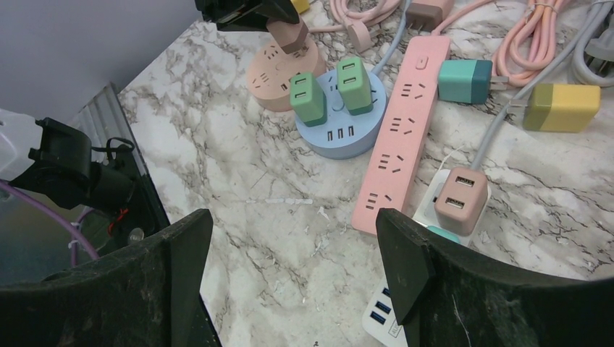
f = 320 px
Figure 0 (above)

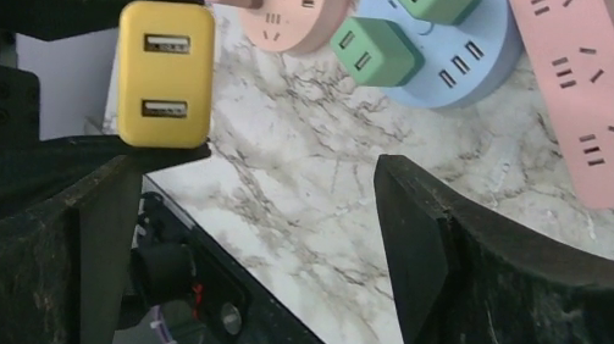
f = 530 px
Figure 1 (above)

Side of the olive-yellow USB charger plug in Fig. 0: right.
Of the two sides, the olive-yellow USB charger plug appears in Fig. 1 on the left.
